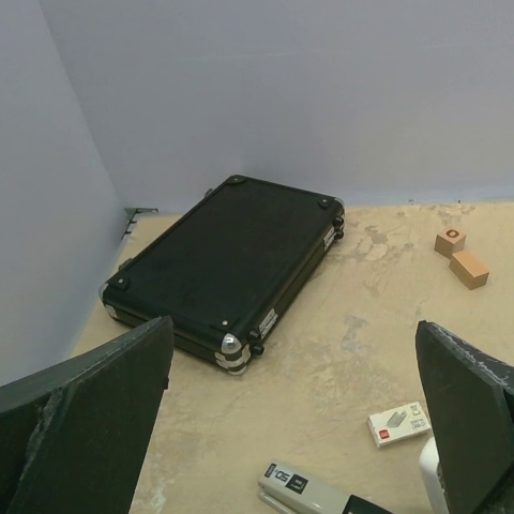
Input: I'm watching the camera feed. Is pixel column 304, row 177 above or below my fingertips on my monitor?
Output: Pixel column 304, row 177 appears above the fingertips in the picture.
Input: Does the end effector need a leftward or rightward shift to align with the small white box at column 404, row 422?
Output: Right, judging by the image.
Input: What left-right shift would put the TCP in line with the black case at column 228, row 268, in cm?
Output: Roughly 10.0 centimetres left.
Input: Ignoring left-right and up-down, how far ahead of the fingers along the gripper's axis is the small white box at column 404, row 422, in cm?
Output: I'd say 7.2 centimetres.
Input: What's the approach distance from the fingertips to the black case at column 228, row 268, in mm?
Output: Approx. 257 millimetres.
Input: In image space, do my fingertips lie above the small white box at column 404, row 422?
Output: Yes.
